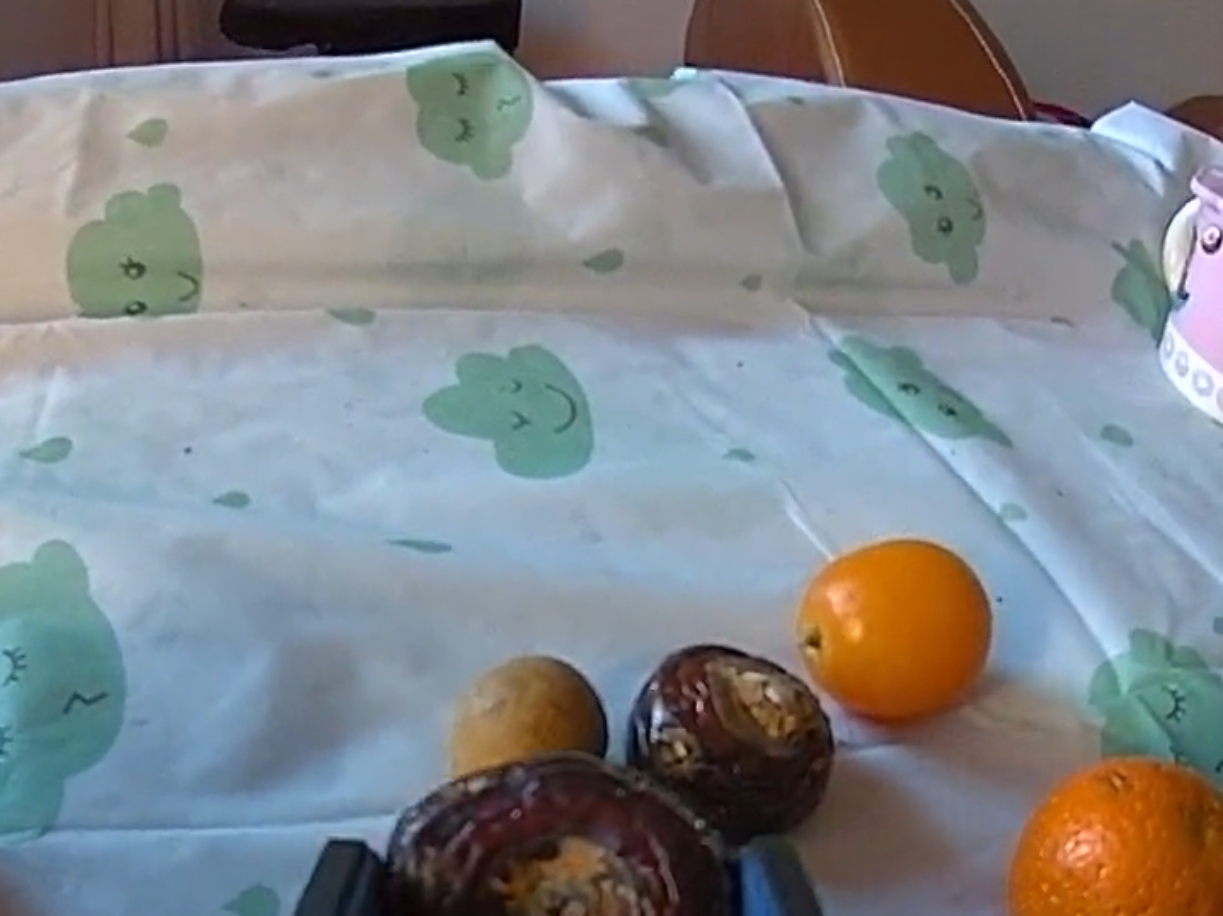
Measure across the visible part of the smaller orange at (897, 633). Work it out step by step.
Actual span ≈ 3.4 cm
Edge pixels: (868, 545), (925, 715)
Span in pixels = √((925 - 868)² + (715 - 545)²) = 179 px
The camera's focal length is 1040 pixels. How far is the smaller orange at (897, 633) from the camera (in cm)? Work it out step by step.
Distance from the camera = focal length · actual span / span in pixels = 1040 · 3.4 / 179 = 19.8 cm
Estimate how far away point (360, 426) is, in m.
0.263
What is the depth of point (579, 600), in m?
0.219
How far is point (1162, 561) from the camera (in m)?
0.252
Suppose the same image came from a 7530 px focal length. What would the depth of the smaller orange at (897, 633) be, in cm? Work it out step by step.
Distance from the camera = focal length · actual span / span in pixels = 7530 · 3.4 / 179 = 143.0 cm
